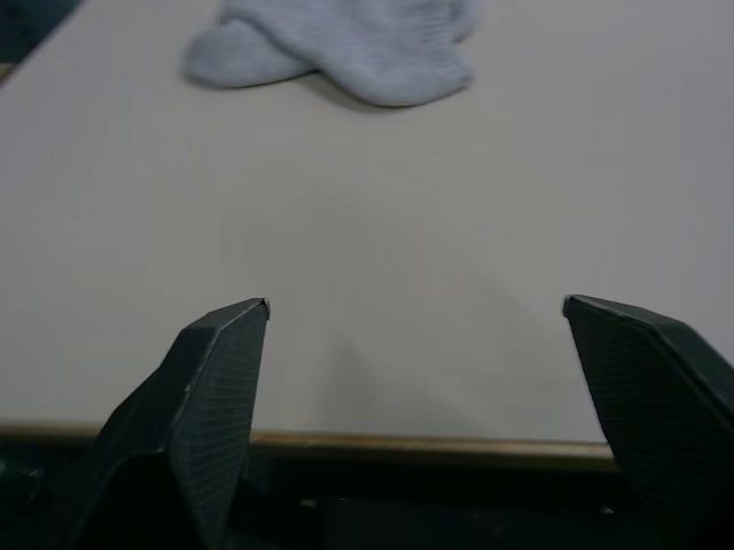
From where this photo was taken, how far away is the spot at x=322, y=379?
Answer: About 141 millimetres
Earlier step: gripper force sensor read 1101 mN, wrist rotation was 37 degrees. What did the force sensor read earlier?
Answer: The force sensor read 1101 mN.
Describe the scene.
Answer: A light grey knitted item that looks like socks lies on a plain white tabletop, partly cut off by the top of the view. Two dark, ridged gripper fingers reach in from the lower left and lower right, with nothing between them. The table's brownish front edge runs across the lower part of the photo, with a dark area below it.
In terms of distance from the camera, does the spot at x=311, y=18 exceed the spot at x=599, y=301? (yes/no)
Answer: Yes
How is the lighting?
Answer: Dim and soft
